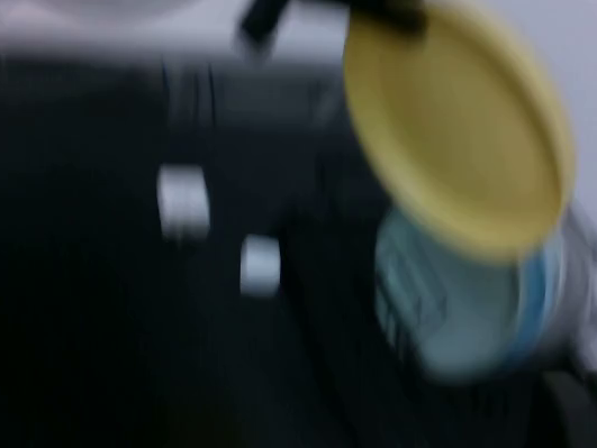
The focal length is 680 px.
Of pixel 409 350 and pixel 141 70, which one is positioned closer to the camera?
pixel 409 350

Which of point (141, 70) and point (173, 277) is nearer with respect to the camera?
point (173, 277)

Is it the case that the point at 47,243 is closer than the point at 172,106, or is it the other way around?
the point at 47,243

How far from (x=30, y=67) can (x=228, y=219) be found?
0.868 feet

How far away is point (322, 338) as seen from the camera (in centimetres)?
66.2

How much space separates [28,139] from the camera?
2.231 ft

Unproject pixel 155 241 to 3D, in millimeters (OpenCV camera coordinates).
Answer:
(-138, 17, 662)

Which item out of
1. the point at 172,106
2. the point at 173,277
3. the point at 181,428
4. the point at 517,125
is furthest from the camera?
the point at 172,106

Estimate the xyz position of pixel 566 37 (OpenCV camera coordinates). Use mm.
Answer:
(278, -194, 713)

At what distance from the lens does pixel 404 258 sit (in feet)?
2.273

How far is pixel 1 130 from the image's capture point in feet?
2.213

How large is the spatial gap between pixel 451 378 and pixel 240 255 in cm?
24.4

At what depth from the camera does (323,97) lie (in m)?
0.891

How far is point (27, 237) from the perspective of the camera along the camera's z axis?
616 mm

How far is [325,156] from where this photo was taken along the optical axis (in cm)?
82.3

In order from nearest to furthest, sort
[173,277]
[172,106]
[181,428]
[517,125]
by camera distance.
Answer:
1. [517,125]
2. [181,428]
3. [173,277]
4. [172,106]

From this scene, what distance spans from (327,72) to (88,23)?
308 mm

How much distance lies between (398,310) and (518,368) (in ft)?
0.464

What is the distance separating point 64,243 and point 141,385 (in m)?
0.153

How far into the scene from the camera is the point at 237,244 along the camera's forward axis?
2.285 ft

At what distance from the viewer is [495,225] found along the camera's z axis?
47.7 centimetres

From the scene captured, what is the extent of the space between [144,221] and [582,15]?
48.5cm

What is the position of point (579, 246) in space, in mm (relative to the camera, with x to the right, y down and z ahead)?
(267, 21, 646)
